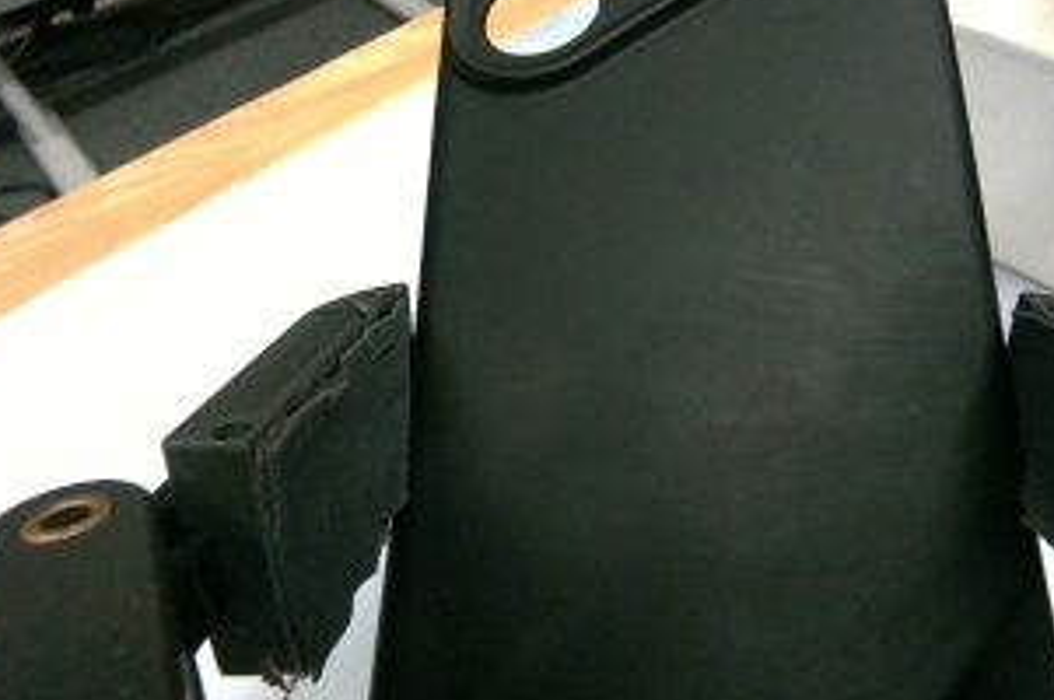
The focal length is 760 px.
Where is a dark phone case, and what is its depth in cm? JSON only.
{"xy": [712, 544], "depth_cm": 8.6}
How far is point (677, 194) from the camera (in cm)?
9.5
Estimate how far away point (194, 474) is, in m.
0.06
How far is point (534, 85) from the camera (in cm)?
9.9
